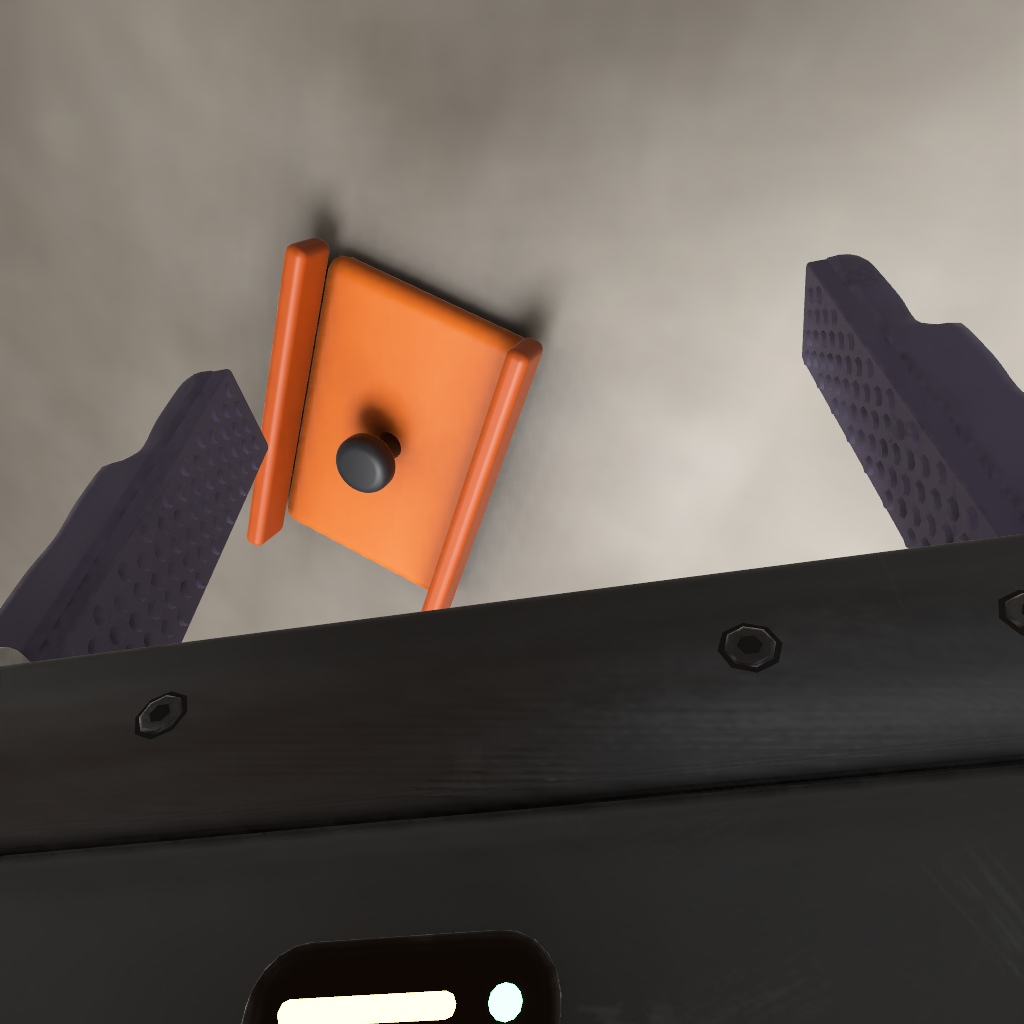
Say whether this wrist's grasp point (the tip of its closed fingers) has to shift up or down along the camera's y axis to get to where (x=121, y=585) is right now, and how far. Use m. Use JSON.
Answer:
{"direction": "down", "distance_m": 0.040}

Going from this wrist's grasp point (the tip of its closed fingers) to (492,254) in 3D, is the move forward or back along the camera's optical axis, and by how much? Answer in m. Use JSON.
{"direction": "forward", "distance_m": 0.104}

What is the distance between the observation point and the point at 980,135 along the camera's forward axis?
0.632ft

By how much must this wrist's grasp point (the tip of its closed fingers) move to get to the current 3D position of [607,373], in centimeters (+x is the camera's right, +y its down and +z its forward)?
(3.2, -1.8, 10.8)

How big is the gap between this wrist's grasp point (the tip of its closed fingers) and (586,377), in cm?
11.6

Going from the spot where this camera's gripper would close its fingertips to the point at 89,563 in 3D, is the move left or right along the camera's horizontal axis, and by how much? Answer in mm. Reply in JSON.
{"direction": "left", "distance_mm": 61}

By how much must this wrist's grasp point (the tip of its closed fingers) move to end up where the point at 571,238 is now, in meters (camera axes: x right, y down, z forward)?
(0.019, -0.057, 0.092)

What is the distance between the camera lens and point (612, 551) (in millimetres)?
290

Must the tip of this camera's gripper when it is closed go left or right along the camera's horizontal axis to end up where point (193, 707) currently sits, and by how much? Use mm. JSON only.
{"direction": "left", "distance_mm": 28}

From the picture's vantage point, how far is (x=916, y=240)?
0.208 metres

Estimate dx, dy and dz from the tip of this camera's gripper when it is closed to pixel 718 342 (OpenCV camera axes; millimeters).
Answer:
(65, -24, 90)

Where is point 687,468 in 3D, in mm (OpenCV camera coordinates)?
(61, -15, 263)

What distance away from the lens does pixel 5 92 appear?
295 millimetres

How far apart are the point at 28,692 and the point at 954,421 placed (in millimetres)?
107

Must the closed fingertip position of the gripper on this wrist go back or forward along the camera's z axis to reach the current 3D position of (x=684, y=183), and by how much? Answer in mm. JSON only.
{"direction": "forward", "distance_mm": 73}

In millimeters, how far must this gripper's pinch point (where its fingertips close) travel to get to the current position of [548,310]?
113

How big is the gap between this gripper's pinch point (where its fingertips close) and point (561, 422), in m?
0.124

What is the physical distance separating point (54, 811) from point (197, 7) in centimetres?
27.8

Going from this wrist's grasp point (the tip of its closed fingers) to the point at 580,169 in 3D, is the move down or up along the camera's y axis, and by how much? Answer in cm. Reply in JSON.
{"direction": "up", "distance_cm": 7.5}

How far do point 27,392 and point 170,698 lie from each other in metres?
0.375
